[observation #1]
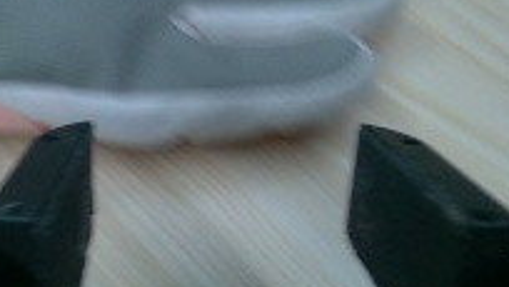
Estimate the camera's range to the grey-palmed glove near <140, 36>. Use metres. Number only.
0.139
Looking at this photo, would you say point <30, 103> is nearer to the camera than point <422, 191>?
Nope
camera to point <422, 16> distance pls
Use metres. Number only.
0.191
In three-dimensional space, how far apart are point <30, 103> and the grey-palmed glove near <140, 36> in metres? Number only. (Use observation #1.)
0.033
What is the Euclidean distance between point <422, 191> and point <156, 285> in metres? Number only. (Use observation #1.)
0.079
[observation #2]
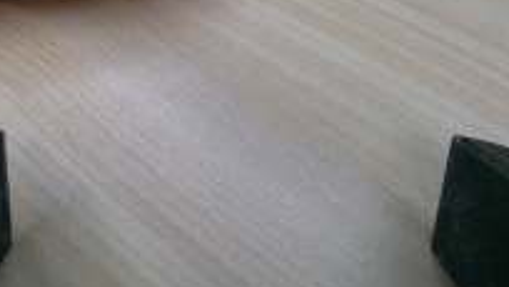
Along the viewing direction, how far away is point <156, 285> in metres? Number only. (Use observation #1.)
0.137
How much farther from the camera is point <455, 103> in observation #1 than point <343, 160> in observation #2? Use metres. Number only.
0.059
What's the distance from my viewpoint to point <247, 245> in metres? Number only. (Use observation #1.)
0.145
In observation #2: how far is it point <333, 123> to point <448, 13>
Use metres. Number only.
0.044
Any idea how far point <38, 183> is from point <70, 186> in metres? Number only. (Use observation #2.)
0.007
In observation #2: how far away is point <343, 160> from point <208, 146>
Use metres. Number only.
0.028
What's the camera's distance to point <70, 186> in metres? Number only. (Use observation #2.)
0.104
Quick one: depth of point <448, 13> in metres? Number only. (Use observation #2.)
0.138
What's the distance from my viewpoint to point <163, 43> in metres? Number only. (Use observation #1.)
0.141
